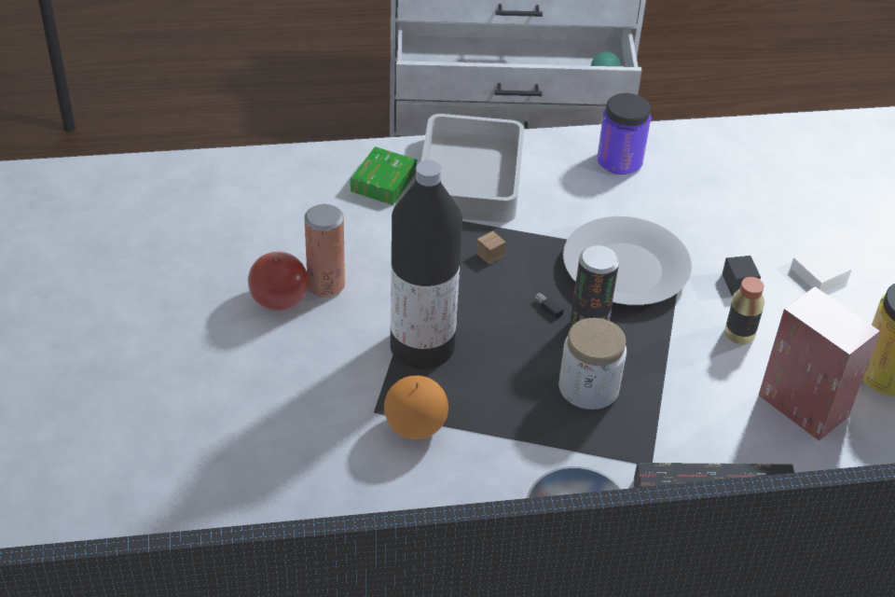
Question: Please report the distance between the lens and the can at (595, 284).
A. 183 centimetres
B. 277 centimetres
Answer: A

Question: Which is closer to the camera if you compare the plate at (640, 257) and the jar at (592, 363)?
A. the plate
B. the jar
Answer: B

Question: What is the range offset of the spot at (879, 245) behind the bottle at (424, 271)?
A. 34 centimetres
B. 135 centimetres
C. 68 centimetres
D. 17 centimetres
Answer: A

Question: please estimate depth for the spot at (233, 20)
A. 380 centimetres
B. 205 centimetres
Answer: A

Question: Depth of the spot at (385, 201) from the viewer?
A. 411 centimetres
B. 210 centimetres
C. 294 centimetres
Answer: B

Question: How far off is the spot at (585, 380) from whoever took this picture?
A. 178 centimetres
B. 254 centimetres
Answer: A

